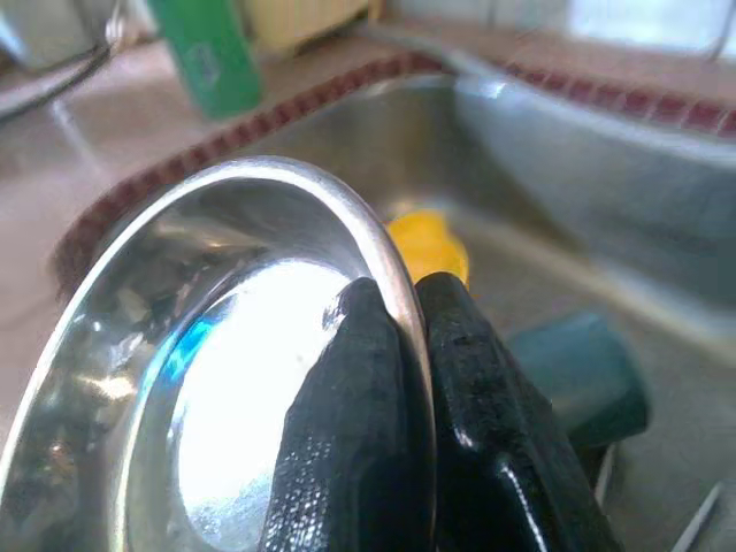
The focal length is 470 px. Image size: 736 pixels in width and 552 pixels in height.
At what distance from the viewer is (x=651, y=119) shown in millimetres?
288

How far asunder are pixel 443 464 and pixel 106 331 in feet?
0.46

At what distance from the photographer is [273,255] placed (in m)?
0.15

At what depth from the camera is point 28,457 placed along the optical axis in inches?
5.77

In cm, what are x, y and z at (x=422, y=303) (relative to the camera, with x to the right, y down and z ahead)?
(0.9, 0.6, 8.2)

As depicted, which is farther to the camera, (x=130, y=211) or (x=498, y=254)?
(x=498, y=254)

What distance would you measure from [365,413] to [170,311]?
13.0cm

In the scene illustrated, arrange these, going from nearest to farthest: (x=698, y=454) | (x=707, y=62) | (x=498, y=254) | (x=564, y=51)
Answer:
(x=698, y=454) < (x=707, y=62) < (x=564, y=51) < (x=498, y=254)

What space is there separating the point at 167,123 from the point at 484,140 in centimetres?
27.5

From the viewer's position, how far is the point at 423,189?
0.46m

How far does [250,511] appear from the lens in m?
0.13

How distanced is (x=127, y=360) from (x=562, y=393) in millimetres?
220

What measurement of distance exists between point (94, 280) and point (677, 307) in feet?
1.17

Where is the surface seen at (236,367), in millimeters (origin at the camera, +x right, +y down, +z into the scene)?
(-44, 32, 155)

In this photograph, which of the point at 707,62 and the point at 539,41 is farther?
the point at 539,41

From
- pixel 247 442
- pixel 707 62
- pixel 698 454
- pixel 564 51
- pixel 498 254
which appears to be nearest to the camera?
pixel 247 442

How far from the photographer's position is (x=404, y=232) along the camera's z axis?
396 mm

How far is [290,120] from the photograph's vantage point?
388 mm

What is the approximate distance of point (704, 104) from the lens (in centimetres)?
28.2

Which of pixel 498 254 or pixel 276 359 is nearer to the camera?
pixel 276 359

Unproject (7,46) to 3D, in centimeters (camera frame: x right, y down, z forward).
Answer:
(-45.8, -28.3, 58.9)

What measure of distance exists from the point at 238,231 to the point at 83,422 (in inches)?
3.40

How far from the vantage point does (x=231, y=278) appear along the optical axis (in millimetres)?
162
